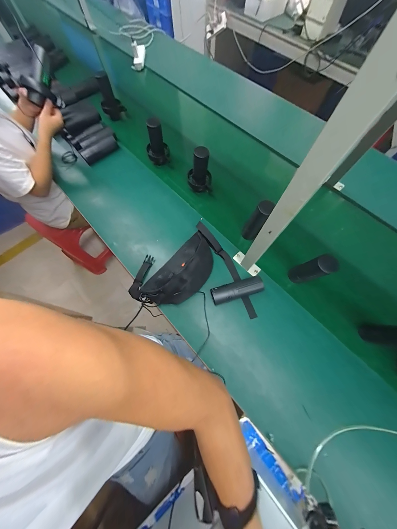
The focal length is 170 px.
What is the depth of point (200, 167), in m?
0.615
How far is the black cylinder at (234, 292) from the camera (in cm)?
54.4
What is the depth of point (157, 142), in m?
0.664
